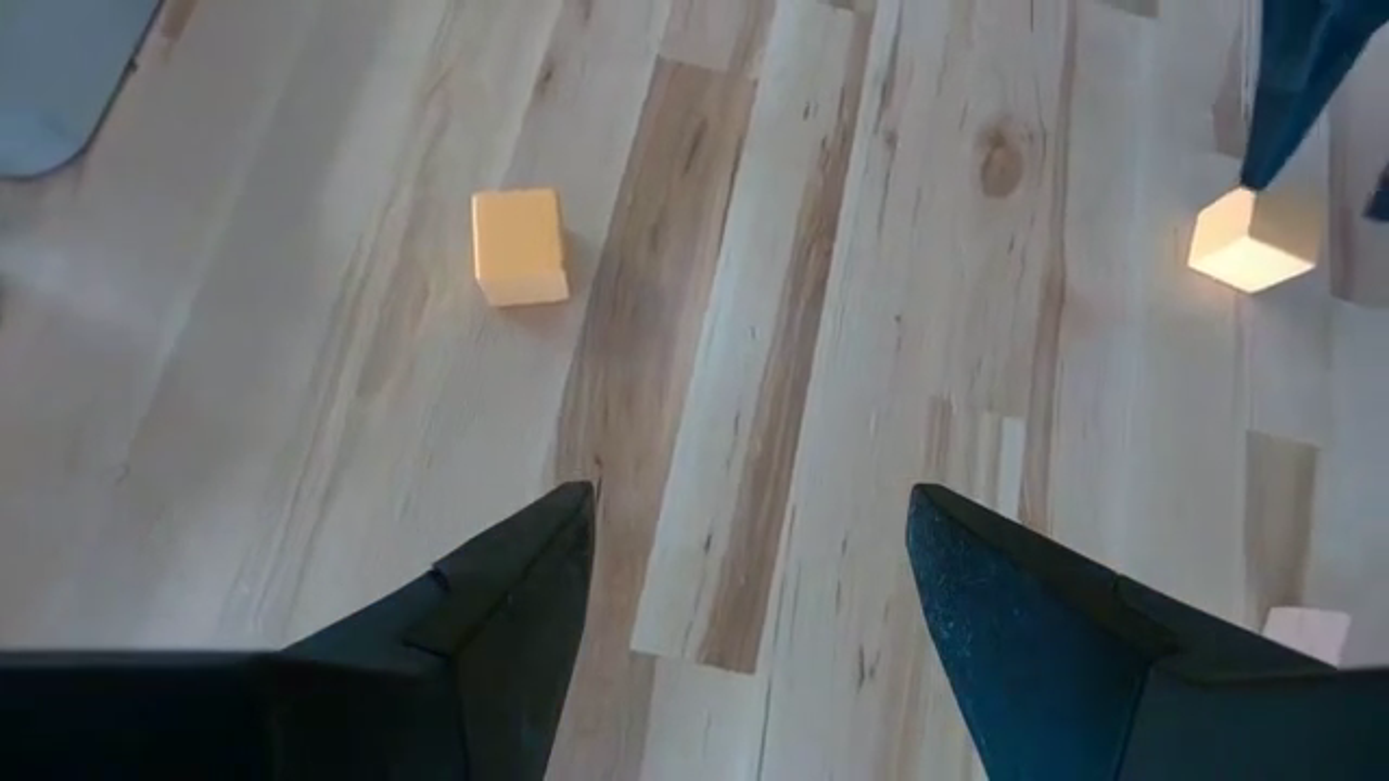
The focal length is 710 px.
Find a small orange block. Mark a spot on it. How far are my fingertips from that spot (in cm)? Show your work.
Where the fingertips would meet: at (765, 520), depth ≈ 11.0 cm
Small orange block: at (517, 231), depth ≈ 23.3 cm
Forward = object depth − fingertip depth = 23.3 − 11.0 = 12.3 cm
Right of the fingertips ≈ -7.1 cm
Down from the fingertips ≈ -7.4 cm
Total distance = √(forward² + right² + down²) = √(12.3² + (-7.1)² + (-7.4)²) = 16.0 cm
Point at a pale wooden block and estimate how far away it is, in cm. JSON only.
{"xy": [1309, 630], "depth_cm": 24.4}
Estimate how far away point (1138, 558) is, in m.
0.26
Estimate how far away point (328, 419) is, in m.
0.24
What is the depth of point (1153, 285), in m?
0.29
